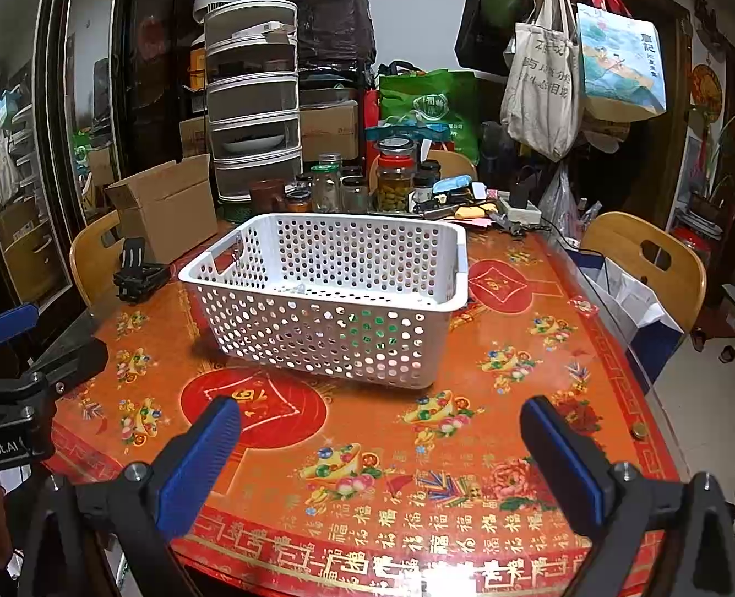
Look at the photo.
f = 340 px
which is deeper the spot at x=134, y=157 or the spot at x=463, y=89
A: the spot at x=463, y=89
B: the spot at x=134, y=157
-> A
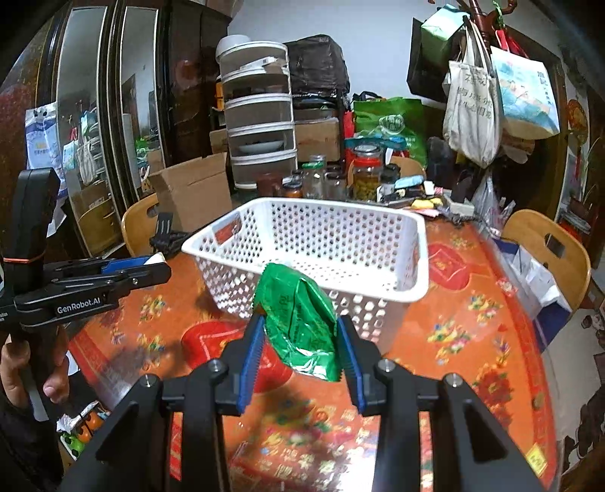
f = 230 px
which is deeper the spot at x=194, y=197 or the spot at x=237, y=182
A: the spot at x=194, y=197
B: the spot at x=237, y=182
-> B
